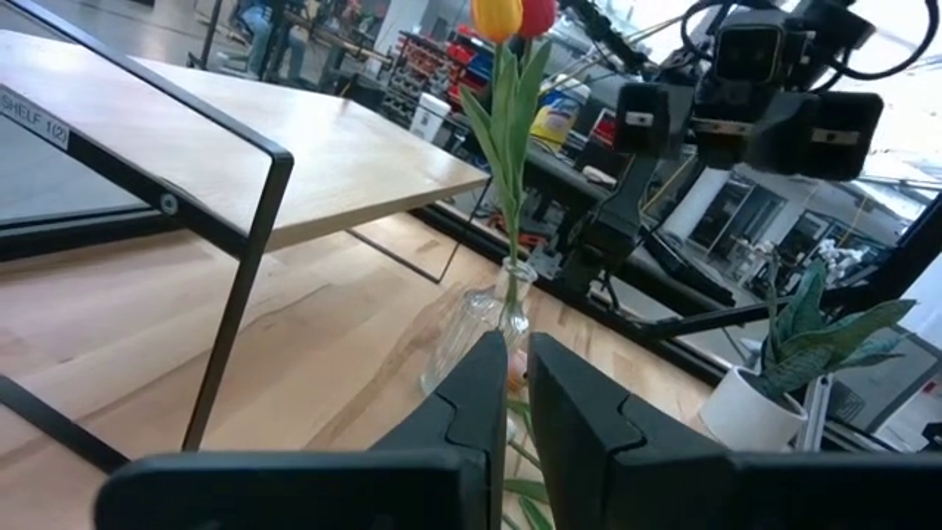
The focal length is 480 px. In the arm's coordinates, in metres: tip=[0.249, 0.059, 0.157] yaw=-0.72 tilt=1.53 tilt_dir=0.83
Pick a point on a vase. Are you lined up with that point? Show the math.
Vase: at (486, 318)
Spot straight below the gripper: below the image
Error right in the image ≈ 0.053 m
Error up in the image ≈ 0.253 m
Image right, in the arm's axes = (cos(yaw), sin(yaw)) = (cos(-0.72), sin(-0.72)) = (0.752, -0.659)
Image up, in the arm's axes = (-sin(yaw), cos(yaw)) = (0.659, 0.752)
Move = error right × image right + error up × image up = 0.053 × (0.752, -0.659) + 0.253 × (0.659, 0.752) = (0.207, 0.155) m
Goal = tip + move = (0.249, 0.059) + (0.207, 0.155) = (0.456, 0.214) m
Distance to move = √(0.207² + 0.155²) = 0.259 m
Lined up (within 0.02 m)? 0.259 ≥ 0.02, so no
